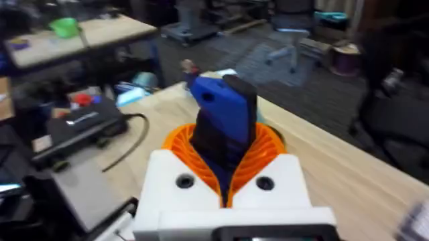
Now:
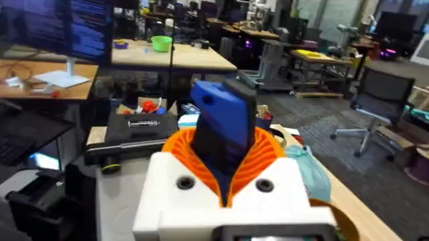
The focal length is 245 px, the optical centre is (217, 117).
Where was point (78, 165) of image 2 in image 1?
[33, 174]
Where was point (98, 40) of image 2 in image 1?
out of view
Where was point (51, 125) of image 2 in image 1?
out of view
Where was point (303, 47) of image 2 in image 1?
out of view
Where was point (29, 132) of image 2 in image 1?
out of view
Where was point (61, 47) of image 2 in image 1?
out of view
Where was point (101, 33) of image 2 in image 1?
out of view
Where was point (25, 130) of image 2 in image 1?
out of view
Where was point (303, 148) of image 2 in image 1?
hidden
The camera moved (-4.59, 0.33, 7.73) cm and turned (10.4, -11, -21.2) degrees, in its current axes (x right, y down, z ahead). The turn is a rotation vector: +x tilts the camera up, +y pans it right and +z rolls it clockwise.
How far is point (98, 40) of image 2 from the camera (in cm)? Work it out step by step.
In image 1: out of view, so can't triangulate
Depth by eye ~ 135.4 cm
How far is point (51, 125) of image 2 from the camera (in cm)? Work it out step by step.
In image 1: out of view, so can't triangulate
Depth by eye ~ 84.1 cm
